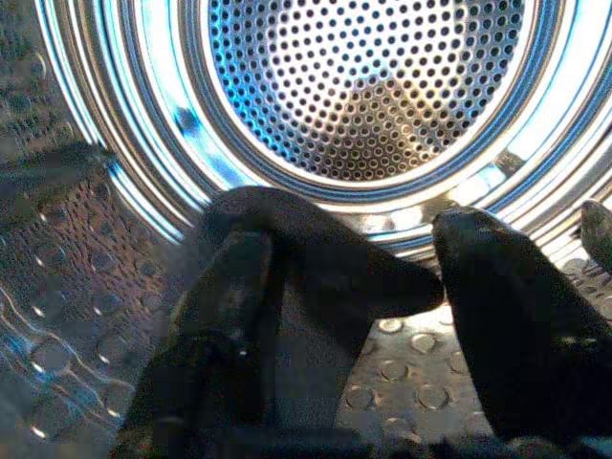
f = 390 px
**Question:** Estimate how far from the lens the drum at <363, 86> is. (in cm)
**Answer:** About 42.0 cm.

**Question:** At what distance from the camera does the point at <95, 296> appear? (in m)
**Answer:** About 0.341 m.

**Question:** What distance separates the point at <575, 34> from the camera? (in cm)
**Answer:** About 35.2 cm.

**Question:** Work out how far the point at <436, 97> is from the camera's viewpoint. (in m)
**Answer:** About 0.409 m.

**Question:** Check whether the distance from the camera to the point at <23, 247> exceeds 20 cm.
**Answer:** Yes.

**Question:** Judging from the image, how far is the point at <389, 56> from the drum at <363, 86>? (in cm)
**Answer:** About 4.0 cm.

